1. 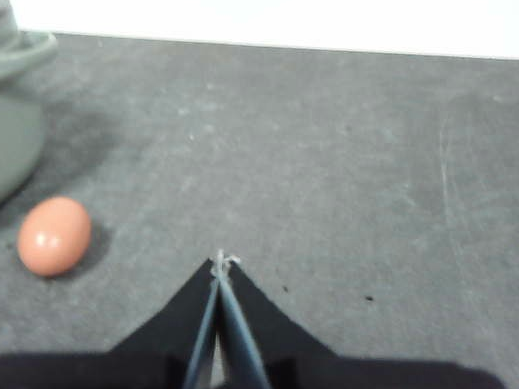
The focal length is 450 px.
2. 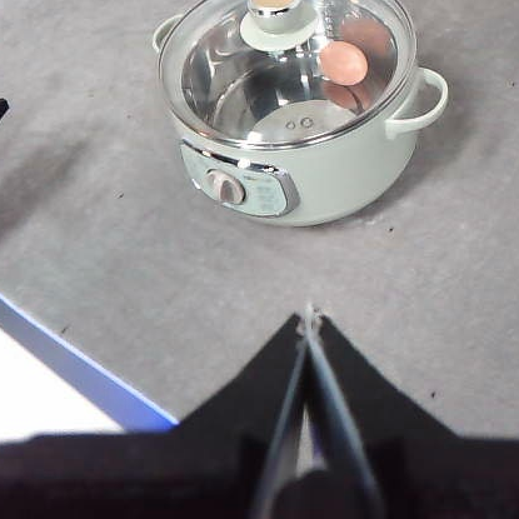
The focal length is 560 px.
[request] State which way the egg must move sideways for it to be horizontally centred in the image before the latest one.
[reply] Right
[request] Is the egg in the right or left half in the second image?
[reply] Right
